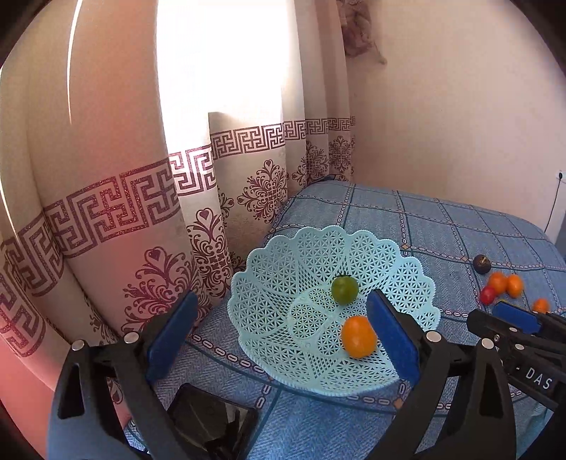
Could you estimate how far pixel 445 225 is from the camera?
37.4 centimetres

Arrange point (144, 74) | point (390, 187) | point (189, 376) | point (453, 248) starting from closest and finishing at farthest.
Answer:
point (144, 74) → point (189, 376) → point (453, 248) → point (390, 187)

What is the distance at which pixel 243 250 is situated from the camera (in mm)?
478

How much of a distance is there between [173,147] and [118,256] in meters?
0.12

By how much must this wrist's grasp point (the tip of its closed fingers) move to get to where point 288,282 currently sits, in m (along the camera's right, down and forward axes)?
(0.010, 0.029, 0.140)

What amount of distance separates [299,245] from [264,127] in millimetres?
238

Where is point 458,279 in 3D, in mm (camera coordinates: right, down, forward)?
(280, 75, 251)

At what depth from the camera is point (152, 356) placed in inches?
2.39

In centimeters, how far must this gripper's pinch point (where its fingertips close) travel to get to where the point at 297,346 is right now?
11.3

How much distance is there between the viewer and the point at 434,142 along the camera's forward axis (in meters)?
0.86

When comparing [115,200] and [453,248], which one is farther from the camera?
[453,248]

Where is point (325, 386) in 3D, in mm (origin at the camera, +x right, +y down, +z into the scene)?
(36, 122, 139)

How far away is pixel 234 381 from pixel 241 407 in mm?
31

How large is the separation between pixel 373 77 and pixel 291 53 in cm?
73.5

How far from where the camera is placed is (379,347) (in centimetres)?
18.5

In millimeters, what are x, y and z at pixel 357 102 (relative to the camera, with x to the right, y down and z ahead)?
(408, -682, 949)

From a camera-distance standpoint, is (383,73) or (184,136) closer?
(184,136)

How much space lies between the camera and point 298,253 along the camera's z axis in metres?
0.29

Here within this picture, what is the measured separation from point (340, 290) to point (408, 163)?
1066 mm

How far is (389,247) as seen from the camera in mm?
256

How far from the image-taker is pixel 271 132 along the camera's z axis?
1.271 ft

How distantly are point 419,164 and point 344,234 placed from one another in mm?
1005

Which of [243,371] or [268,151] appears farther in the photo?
[268,151]

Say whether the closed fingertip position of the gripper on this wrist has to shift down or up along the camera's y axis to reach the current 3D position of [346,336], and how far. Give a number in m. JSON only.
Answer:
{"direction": "down", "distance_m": 0.065}

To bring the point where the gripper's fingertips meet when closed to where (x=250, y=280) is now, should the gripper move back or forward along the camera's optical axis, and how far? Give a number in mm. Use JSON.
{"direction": "forward", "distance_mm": 107}

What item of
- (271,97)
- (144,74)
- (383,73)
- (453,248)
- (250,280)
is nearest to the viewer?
(144,74)

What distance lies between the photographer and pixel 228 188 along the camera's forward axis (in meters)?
0.42
